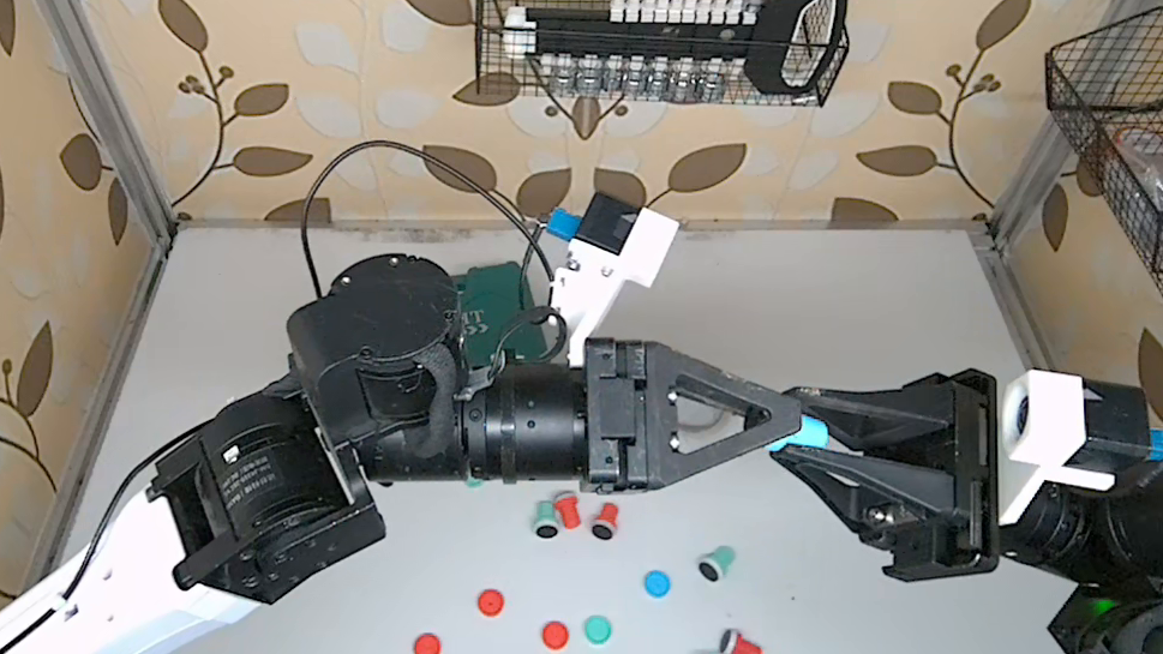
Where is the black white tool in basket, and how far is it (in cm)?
(790, 37), 85.3 cm
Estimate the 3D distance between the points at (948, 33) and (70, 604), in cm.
104.8
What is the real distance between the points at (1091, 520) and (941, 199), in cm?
87.5
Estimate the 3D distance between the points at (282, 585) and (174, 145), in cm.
91.9
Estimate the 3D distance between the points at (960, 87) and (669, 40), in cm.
45.8
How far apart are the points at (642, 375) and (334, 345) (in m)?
0.139
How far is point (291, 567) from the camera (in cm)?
38.7
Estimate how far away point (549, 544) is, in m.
0.936
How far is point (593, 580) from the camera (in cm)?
91.8
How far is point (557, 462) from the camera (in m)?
0.407
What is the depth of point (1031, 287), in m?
1.212
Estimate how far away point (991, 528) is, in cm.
41.7
